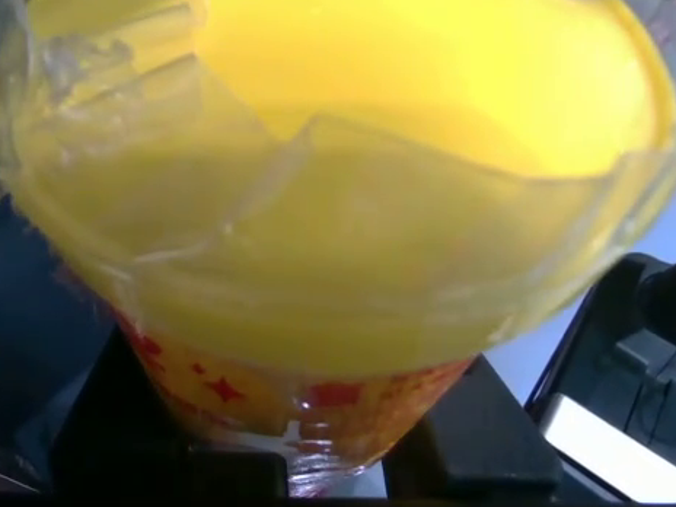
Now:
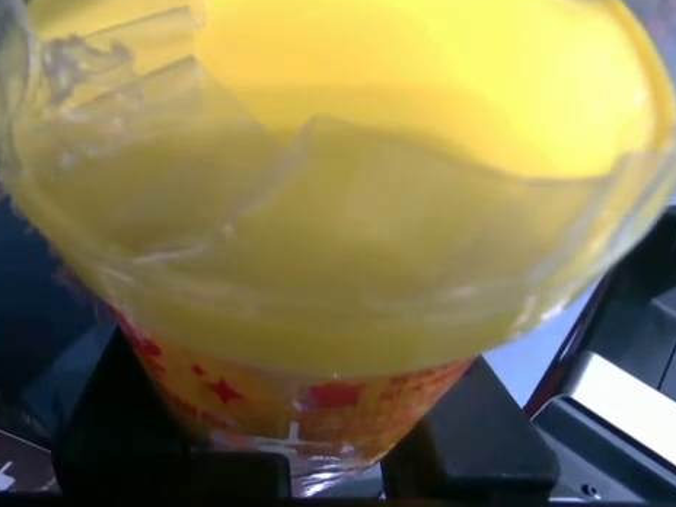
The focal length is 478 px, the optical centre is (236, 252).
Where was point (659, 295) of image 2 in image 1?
[623, 338]
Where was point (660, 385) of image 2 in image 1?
[627, 426]
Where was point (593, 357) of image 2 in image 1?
[563, 399]
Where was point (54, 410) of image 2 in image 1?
[46, 452]
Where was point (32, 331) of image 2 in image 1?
[26, 374]
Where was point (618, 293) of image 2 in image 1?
[586, 337]
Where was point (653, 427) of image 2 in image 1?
[621, 468]
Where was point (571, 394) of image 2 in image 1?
[543, 435]
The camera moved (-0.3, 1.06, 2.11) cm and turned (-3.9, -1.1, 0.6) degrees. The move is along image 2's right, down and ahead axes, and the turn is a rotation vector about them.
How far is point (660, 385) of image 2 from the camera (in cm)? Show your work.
Match in image 1: (627, 426)
Lens distortion: small
With the camera's turn undone = (627, 426) rotated by (3.9, 1.1, -0.6) degrees = (635, 388)
Disparity in x = 635 - 660 = -25 px
Pixels from centre = 635 - 236 = 399 px
Depth = (focal length × move right - pixels from centre × move ahead) / disparity = (478 × (-0.3) - 399 × 2.11) / (-25) = (-143.4 - 841.89) / (-25) = -985.29 / (-25) = 39.4 cm
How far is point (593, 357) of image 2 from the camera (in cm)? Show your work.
Match in image 1: (563, 399)
Lens distortion: small
With the camera's turn undone = (563, 399) rotated by (3.9, 1.1, -0.6) degrees = (572, 362)
Disparity in x = 572 - 593 = -21 px
Pixels from centre = 572 - 236 = 336 px
Depth = (focal length × move right - pixels from centre × move ahead) / disparity = (478 × (-0.3) - 336 × 2.11) / (-21) = (-143.4 - 708.96) / (-21) = -852.36 / (-21) = 40.6 cm
